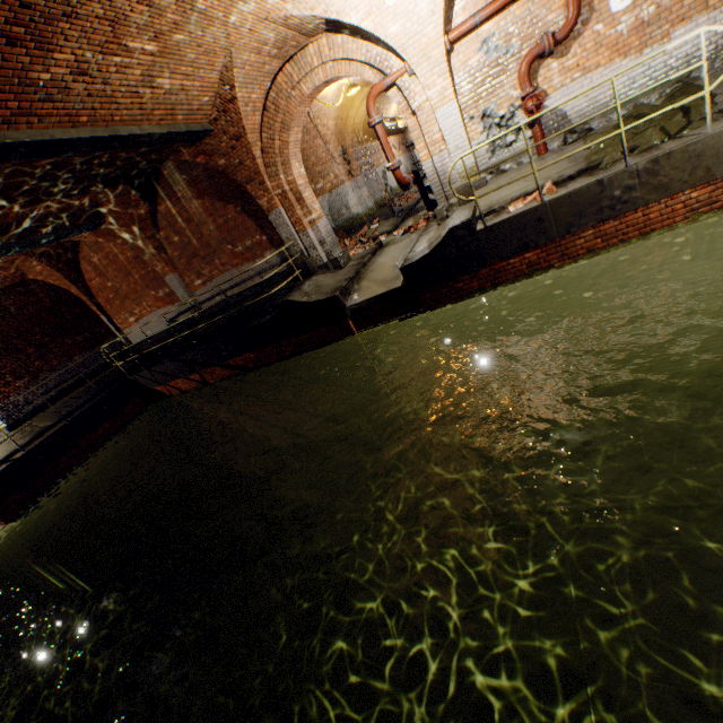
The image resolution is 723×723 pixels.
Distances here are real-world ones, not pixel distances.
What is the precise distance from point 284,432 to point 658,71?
40.4ft

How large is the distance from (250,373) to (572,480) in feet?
28.5

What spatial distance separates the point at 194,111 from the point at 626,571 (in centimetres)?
1172

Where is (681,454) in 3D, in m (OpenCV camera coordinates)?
(5.89, 1.72, 6.65)

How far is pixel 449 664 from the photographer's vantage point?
6.01 m

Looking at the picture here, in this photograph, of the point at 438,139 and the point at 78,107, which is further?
the point at 438,139

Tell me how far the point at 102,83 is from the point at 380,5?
4936 mm

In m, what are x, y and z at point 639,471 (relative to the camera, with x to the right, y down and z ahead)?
(5.25, 2.08, 6.81)

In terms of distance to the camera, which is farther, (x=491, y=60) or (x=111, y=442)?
(x=111, y=442)

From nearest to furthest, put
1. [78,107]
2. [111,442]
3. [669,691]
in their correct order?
[669,691], [78,107], [111,442]

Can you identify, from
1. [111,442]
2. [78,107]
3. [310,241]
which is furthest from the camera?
[111,442]

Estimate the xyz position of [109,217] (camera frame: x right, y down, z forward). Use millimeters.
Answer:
(-7459, -4255, 10680)

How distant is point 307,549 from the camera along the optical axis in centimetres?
941

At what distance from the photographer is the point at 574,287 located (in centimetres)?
696

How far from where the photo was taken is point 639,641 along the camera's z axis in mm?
5117

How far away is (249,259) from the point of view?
1138 centimetres

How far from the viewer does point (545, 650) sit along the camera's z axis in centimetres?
546

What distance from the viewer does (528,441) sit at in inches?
326

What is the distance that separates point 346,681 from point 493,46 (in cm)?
1229

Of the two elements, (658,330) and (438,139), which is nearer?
(658,330)

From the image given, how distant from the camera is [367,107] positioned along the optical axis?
8102 millimetres

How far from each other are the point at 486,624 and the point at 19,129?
10402mm

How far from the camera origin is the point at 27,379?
12.2 m
